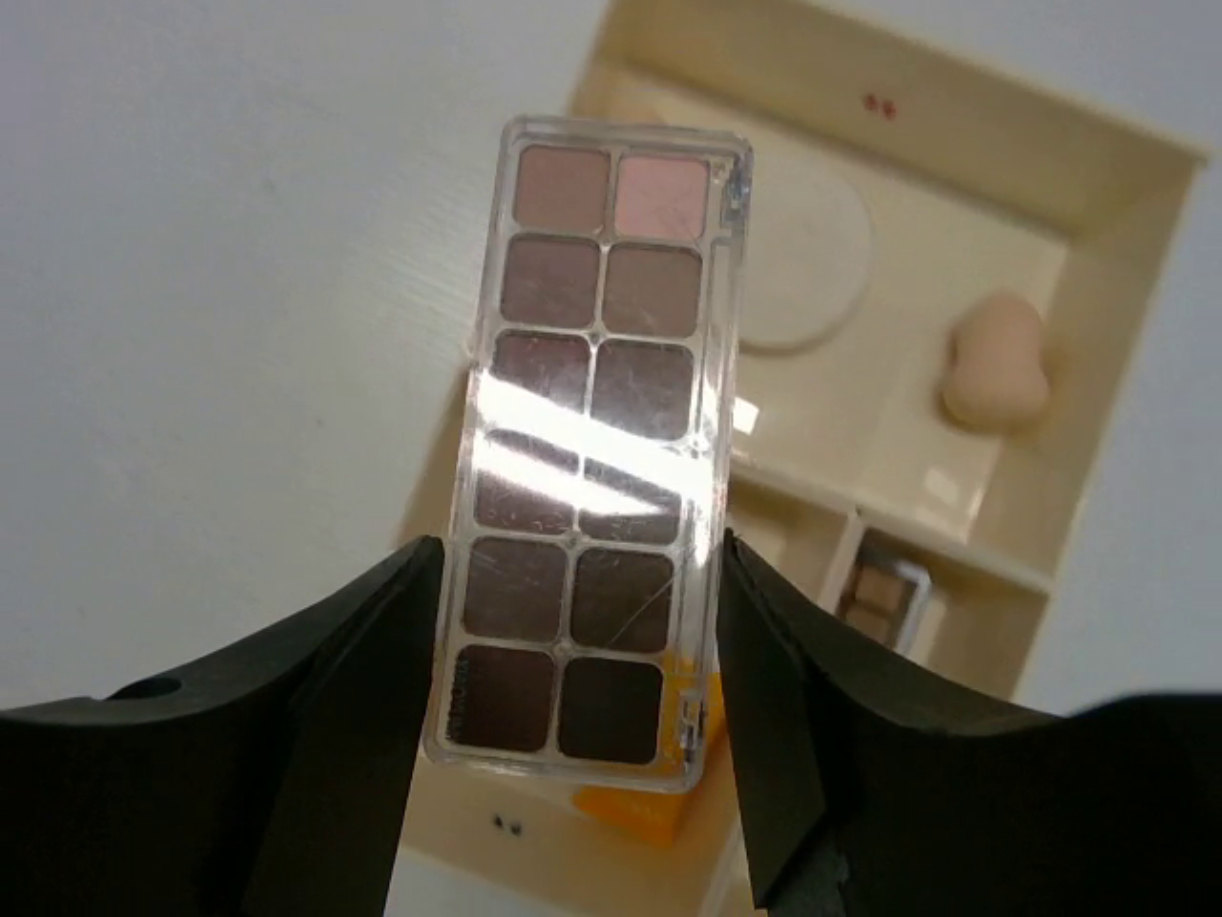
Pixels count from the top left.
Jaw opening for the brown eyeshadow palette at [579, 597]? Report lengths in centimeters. I'd put it at 5.1 centimeters.
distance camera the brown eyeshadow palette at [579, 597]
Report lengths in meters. Maybe 0.136 meters.
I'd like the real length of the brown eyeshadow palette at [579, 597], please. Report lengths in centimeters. Best guess, 12.4 centimeters.
